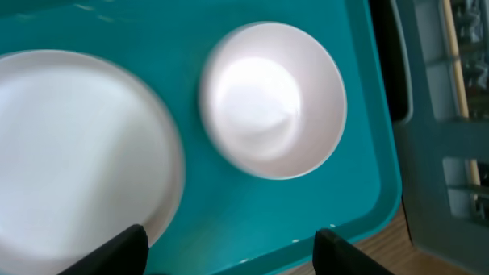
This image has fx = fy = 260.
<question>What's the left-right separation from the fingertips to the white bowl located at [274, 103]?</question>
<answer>4.1 cm right or so.</answer>
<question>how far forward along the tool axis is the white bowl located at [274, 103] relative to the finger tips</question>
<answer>Around 16.8 cm to go.</answer>
